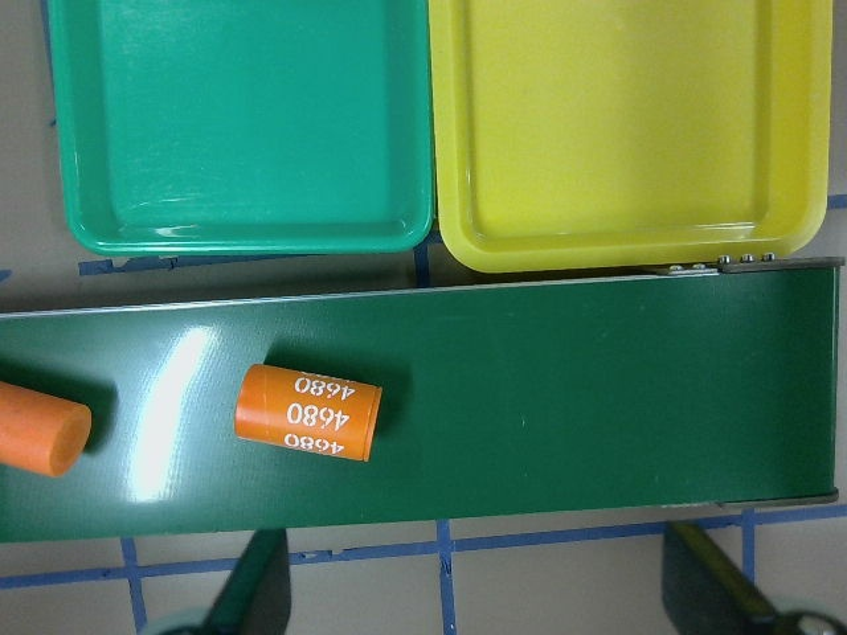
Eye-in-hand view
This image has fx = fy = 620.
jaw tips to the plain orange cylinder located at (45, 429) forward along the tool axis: 0.207 m
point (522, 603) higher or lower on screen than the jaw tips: lower
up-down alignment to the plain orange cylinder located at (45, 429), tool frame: down by 0.033 m
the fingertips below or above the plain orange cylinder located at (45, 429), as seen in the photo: below
